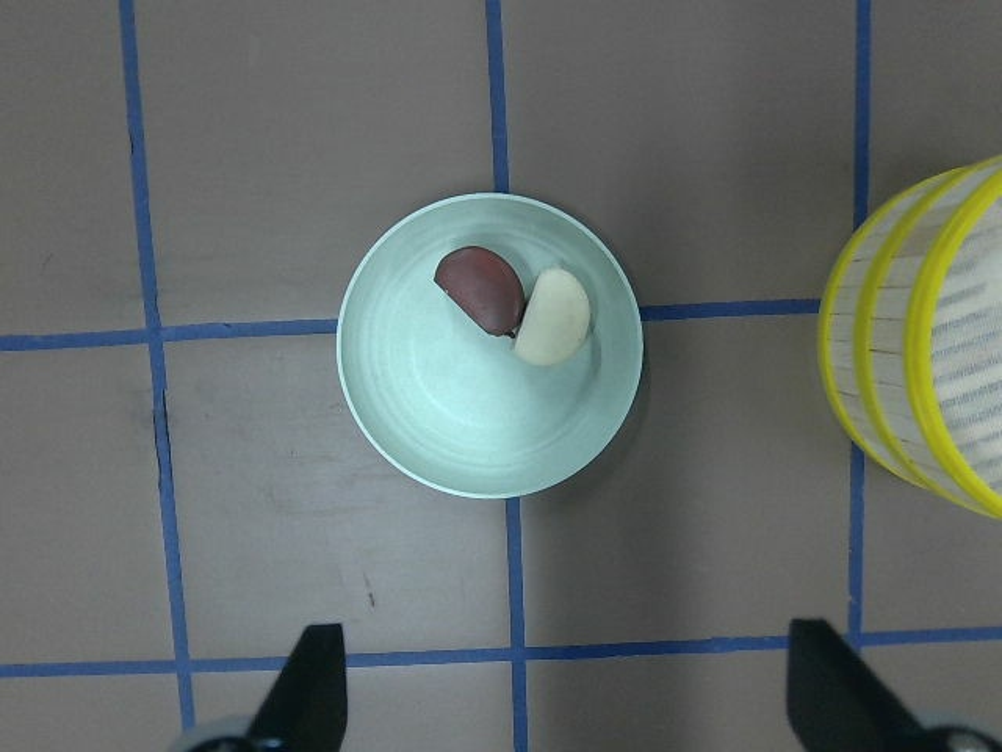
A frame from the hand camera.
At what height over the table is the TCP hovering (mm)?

343

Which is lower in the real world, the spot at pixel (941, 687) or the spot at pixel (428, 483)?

spot at pixel (941, 687)

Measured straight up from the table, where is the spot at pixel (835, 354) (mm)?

29

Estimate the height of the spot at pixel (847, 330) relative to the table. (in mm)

43

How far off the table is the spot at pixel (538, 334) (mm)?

41

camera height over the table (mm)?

497

